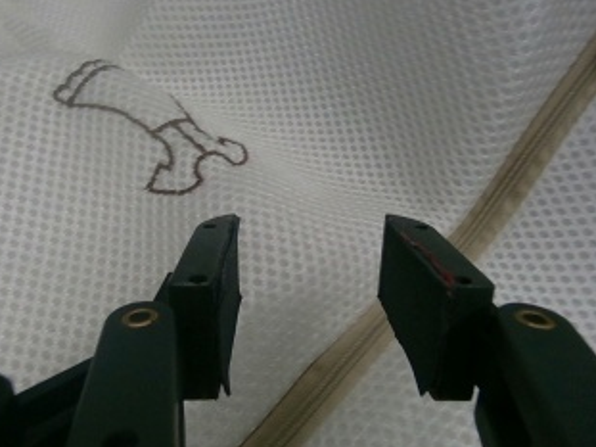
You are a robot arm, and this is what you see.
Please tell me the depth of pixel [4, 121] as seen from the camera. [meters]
0.160 m from the camera.
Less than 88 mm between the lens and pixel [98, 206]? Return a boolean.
false
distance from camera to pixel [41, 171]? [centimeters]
Estimated at 15.4 cm.
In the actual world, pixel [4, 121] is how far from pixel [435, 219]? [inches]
They're about 7.3 in apart.
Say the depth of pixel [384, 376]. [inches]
The camera is 5.3 in from pixel [384, 376].
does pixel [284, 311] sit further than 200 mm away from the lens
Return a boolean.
false
